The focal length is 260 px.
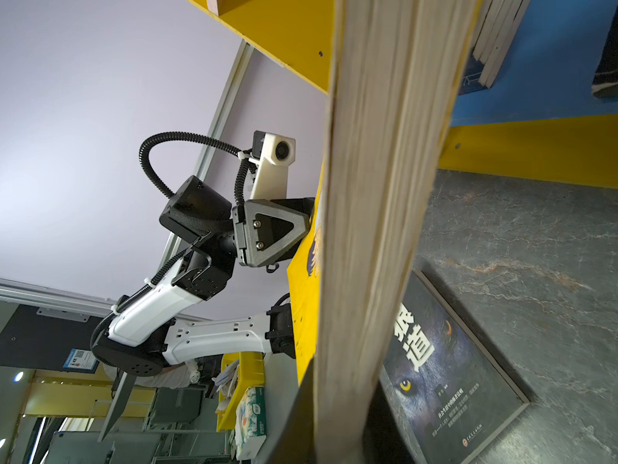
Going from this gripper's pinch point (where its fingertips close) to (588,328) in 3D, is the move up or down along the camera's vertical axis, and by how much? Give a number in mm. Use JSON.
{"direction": "down", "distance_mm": 38}

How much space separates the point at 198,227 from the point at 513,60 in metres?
0.376

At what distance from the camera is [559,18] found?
7.27 inches

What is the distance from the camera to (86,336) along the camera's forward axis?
866 mm

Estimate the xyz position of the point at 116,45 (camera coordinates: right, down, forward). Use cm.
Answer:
(-41.0, -37.7, 60.0)

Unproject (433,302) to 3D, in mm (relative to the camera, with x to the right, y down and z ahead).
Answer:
(177, 93, 353)

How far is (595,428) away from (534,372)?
5.4cm

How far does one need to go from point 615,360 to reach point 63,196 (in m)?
0.974

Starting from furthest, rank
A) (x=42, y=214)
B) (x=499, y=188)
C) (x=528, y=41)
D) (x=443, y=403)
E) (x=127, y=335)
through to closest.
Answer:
(x=42, y=214) > (x=127, y=335) > (x=499, y=188) > (x=443, y=403) > (x=528, y=41)

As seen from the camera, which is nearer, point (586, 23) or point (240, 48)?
point (586, 23)

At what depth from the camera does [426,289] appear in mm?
366

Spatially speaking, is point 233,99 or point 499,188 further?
point 233,99

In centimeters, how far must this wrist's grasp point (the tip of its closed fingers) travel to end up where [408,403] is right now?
35.0

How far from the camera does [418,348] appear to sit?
1.202ft

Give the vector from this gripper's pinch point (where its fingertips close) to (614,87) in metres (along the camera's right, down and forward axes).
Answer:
(0.172, -0.128, 0.037)

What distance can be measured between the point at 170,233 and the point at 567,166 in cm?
80.5

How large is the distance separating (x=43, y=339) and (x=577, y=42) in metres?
1.206

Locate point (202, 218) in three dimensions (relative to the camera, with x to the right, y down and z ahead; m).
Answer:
(-0.129, -0.017, 0.339)

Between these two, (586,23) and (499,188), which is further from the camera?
(499,188)

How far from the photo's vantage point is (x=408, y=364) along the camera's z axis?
37.8cm

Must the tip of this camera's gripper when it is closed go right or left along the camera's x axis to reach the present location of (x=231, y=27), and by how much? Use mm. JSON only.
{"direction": "left", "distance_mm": 103}

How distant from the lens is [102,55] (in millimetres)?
601

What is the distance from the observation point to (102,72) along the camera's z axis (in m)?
0.610

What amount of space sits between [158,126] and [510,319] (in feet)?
2.560

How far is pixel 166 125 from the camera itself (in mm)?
665

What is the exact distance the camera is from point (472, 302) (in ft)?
1.080

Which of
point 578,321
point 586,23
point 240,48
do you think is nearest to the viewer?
point 586,23
